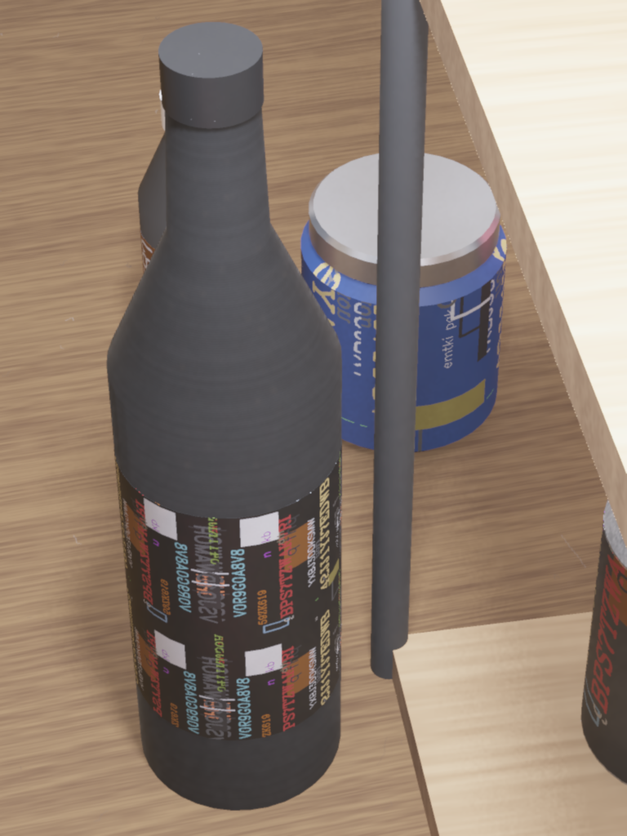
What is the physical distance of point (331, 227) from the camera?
0.88m

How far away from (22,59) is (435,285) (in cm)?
39.2

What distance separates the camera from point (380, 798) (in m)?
0.79

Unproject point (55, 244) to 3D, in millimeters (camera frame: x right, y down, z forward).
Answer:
(-126, -84, 1045)

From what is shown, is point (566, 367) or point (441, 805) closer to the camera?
point (566, 367)

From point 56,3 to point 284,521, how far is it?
1.962ft

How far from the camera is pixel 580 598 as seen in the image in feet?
2.84

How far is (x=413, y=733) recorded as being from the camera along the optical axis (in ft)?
2.61

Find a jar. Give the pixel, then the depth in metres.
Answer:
(446, 295), 0.873 metres

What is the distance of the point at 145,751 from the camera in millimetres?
803

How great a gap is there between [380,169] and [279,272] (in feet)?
0.17

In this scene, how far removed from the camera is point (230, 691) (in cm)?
74.4

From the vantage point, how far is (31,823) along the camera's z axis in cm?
78.4

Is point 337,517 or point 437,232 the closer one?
point 337,517

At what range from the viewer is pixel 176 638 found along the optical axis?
0.73 meters

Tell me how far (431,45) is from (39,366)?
1.084 ft

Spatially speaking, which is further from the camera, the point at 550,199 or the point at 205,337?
the point at 205,337

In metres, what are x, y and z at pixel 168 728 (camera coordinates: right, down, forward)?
(-0.052, 0.112, 0.771)
